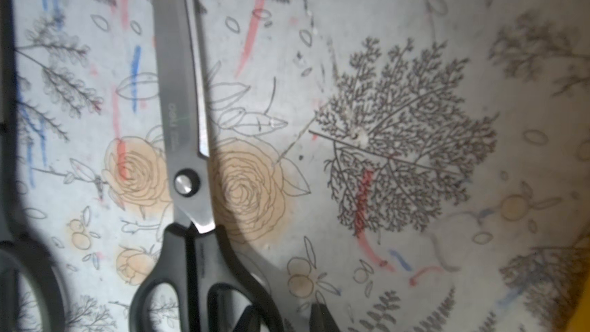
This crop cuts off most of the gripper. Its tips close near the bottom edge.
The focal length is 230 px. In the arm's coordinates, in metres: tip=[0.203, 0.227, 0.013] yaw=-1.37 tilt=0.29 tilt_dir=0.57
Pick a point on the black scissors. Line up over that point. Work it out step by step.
Black scissors: pixel (198, 265)
Spot straight below the gripper: (286, 317)
Gap right in the image ≈ -0.033 m
Gap up in the image ≈ 0.023 m
Image right, in the arm's axes = (cos(yaw), sin(yaw)) = (cos(-1.37), sin(-1.37)) = (0.199, -0.980)
Image up, in the arm's axes = (-sin(yaw), cos(yaw)) = (0.980, 0.199)
Move = gap right × image right + gap up × image up = -0.033 × (0.199, -0.980) + 0.023 × (0.980, 0.199) = (0.016, 0.037) m
Target = tip + move = (0.203, 0.227) + (0.016, 0.037) = (0.219, 0.264) m
Length of the move = √(0.016² + 0.037²) = 0.040 m
Lined up to begin with (within 0.02 m)? 0.040 ≥ 0.02, so no
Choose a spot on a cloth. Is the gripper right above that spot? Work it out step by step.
Cloth: pixel (412, 108)
Spot straight below the gripper: (286, 317)
Gap right in the image ≈ 0.041 m
Gap up in the image ≈ 0.077 m
Image right, in the arm's axes = (cos(yaw), sin(yaw)) = (cos(-1.37), sin(-1.37)) = (0.199, -0.980)
Image up, in the arm's axes = (-sin(yaw), cos(yaw)) = (0.980, 0.199)
Move = gap right × image right + gap up × image up = 0.041 × (0.199, -0.980) + 0.077 × (0.980, 0.199) = (0.084, -0.025) m
Target = tip + move = (0.203, 0.227) + (0.084, -0.025) = (0.287, 0.202) m
Length of the move = √(0.084² + (-0.025)²) = 0.088 m
Lined up (within 0.02 m)? 0.088 ≥ 0.02, so no
